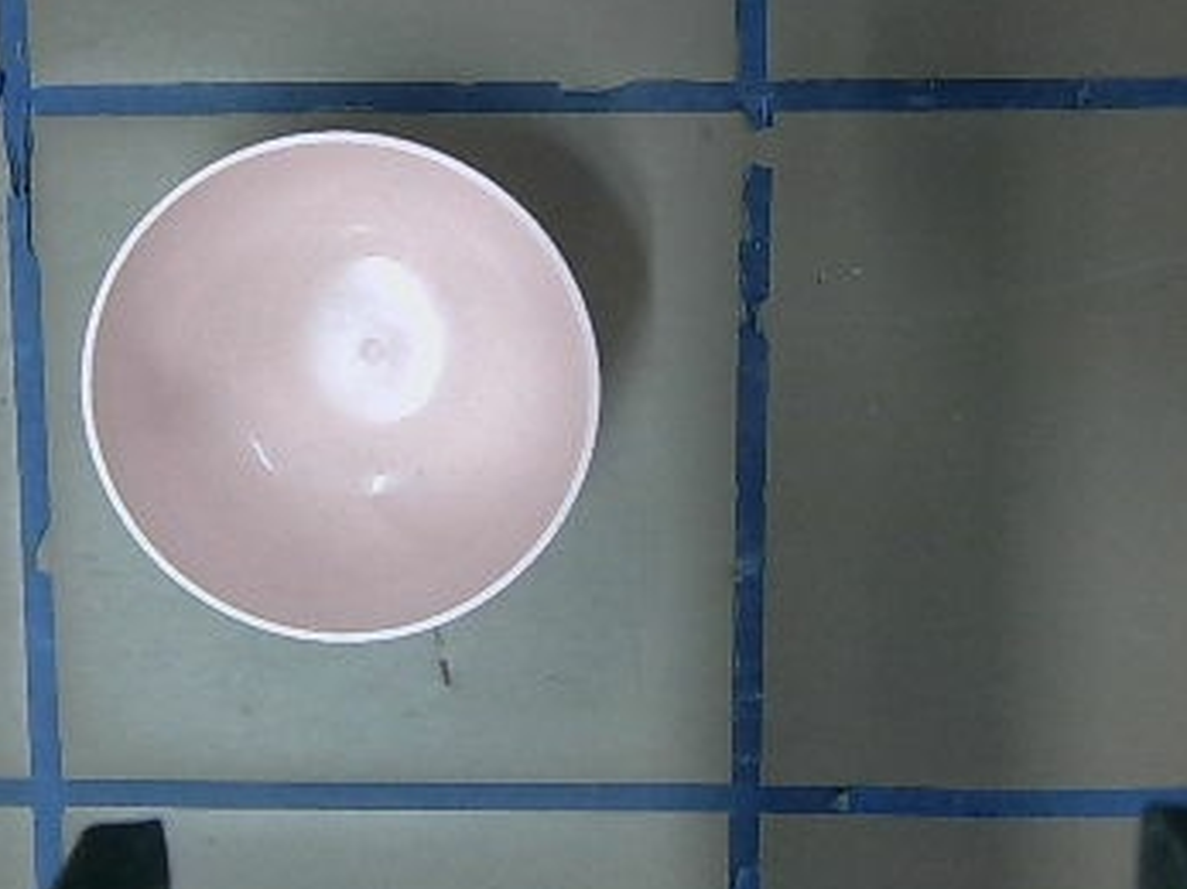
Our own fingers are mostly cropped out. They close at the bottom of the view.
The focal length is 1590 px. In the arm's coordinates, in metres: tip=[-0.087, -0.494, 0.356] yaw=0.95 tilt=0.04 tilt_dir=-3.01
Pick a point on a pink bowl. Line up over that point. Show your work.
Pink bowl: pixel (340, 343)
Spot straight below the gripper: (595, 399)
Error right in the image: about -0.081 m
Error up in the image: about 0.011 m
Image right, in the arm's axes = (cos(yaw), sin(yaw)) = (cos(0.95), sin(0.95)) = (0.582, 0.813)
Image up, in the arm's axes = (-sin(yaw), cos(yaw)) = (-0.813, 0.582)
Move = error right * image right + error up * image up = -0.081 * (0.582, 0.813) + 0.011 * (-0.813, 0.582) = (-0.056, -0.059) m
Target = tip + move = (-0.087, -0.494) + (-0.056, -0.059) = (-0.143, -0.553) m
Distance to move = sqrt((-0.056)^2 + (-0.059)^2) = 0.081 m
Lined up before the move (within 0.02 m)? 0.081 >= 0.02, so no
